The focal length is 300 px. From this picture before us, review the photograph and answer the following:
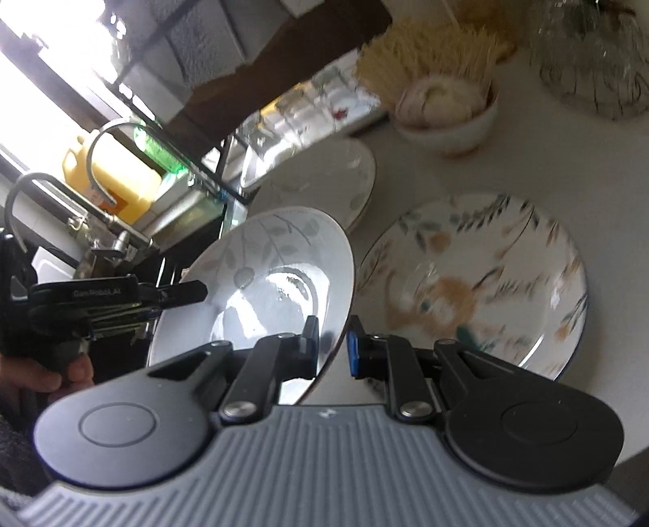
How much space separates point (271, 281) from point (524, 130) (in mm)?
303

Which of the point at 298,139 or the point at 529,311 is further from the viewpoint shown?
the point at 298,139

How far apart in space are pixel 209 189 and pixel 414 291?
45.8cm

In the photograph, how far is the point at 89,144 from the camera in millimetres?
540

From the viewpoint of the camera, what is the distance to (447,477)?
3.6 centimetres

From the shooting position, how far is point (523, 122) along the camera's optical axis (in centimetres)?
26.7

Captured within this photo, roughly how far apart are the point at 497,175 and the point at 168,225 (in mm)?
693

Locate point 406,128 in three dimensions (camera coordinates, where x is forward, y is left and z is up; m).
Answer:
(0.261, -0.072, 0.116)

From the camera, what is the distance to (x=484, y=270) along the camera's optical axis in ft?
0.708

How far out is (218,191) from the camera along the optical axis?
55.2 cm

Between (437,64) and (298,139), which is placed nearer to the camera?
(437,64)

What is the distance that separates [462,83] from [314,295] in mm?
213

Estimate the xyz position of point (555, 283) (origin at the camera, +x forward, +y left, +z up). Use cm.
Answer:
(16.9, -16.0, -2.2)

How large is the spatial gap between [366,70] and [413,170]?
125mm

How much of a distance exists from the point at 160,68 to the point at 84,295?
11.87 inches

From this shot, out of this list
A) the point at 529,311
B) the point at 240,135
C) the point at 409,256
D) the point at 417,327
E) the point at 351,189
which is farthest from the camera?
the point at 240,135

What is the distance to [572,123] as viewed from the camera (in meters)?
0.228

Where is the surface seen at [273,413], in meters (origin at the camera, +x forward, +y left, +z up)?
(0.055, 0.012, -0.033)

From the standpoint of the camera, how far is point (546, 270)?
0.178 metres

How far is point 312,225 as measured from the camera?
0.597 ft

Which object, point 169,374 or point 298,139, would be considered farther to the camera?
point 298,139

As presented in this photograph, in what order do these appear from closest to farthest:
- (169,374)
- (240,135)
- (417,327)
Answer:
(169,374) → (417,327) → (240,135)

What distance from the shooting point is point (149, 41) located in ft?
0.817
